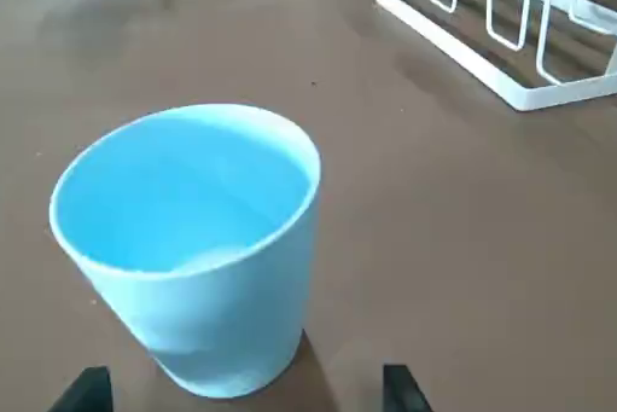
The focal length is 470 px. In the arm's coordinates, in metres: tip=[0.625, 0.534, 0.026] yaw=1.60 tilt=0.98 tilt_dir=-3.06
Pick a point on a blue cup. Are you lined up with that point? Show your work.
Blue cup: pixel (182, 214)
Where the gripper would land if lowered vertically: (251, 368)
Offset right in the picture ≈ -0.024 m
Offset up in the picture ≈ 0.048 m
Picture right, in the arm's axes = (cos(yaw), sin(yaw)) = (cos(1.60), sin(1.60)) = (-0.029, 1.000)
Picture up, in the arm's axes = (-sin(yaw), cos(yaw)) = (-1.000, -0.029)
Move = offset right × picture right + offset up × picture up = -0.024 × (-0.029, 1.000) + 0.048 × (-1.000, -0.029) = (-0.047, -0.025) m
Target = tip + move = (0.625, 0.534) + (-0.047, -0.025) = (0.578, 0.509) m
Distance to move = √((-0.047)² + (-0.025)²) = 0.053 m
Lined up (within 0.02 m)? 0.053 ≥ 0.02, so no
